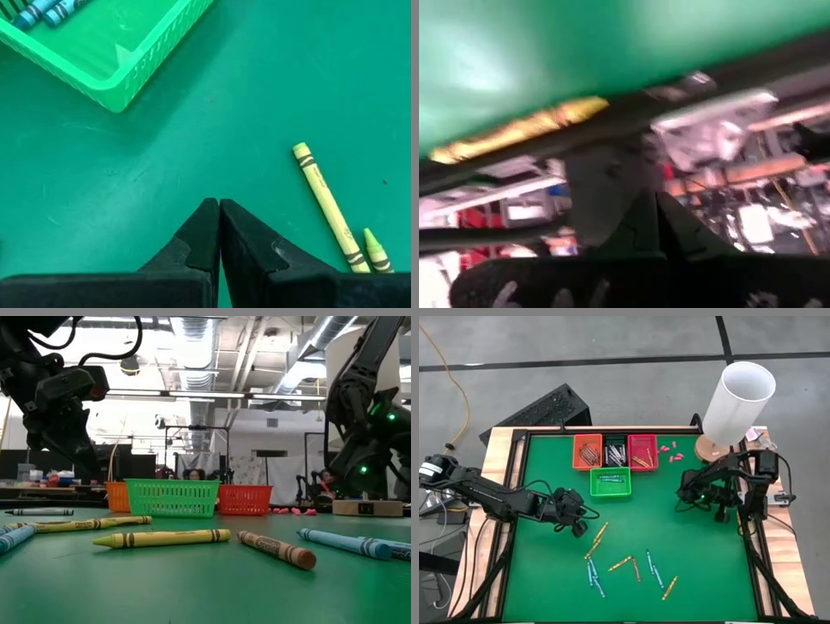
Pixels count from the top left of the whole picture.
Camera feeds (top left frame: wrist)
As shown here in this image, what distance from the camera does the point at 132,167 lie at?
0.576ft

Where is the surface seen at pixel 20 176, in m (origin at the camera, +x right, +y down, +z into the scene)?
(-0.105, 0.013, 0.163)

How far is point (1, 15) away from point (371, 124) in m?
0.248

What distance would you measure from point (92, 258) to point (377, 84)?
225mm

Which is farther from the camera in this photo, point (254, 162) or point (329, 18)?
point (329, 18)

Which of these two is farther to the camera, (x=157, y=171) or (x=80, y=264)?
(x=157, y=171)

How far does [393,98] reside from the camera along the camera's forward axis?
0.222 m

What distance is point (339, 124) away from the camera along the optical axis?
0.682ft

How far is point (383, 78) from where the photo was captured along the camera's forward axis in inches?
8.89

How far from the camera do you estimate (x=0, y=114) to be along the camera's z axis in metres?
0.171

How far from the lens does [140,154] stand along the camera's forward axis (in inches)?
7.03

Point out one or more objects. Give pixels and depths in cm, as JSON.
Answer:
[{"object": "yellow crayon", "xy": [325, 204], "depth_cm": 18.3}]

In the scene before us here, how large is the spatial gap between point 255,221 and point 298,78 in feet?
0.510

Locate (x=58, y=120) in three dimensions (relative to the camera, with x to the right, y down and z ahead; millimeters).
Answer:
(-89, -20, 176)

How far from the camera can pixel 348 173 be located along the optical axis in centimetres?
19.7

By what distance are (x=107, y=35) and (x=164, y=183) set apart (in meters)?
0.105

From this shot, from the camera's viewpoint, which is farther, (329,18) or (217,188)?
(329,18)

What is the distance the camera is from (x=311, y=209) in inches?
7.32
